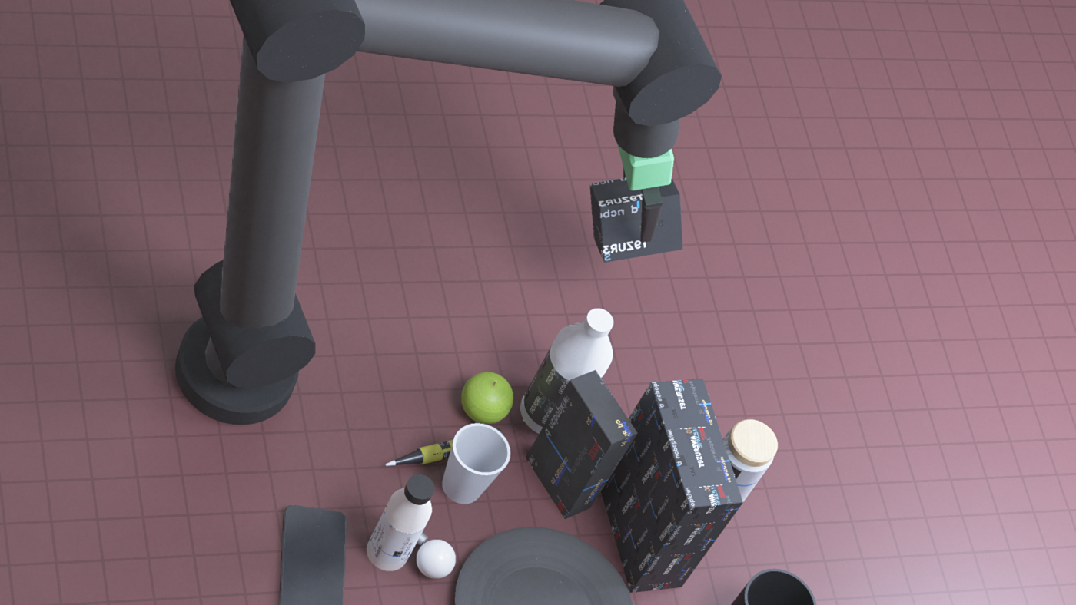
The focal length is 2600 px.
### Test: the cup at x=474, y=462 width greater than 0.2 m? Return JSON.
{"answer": false}

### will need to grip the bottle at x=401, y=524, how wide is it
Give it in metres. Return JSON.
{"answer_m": 0.05}

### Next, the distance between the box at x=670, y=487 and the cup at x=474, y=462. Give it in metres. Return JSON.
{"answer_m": 0.25}

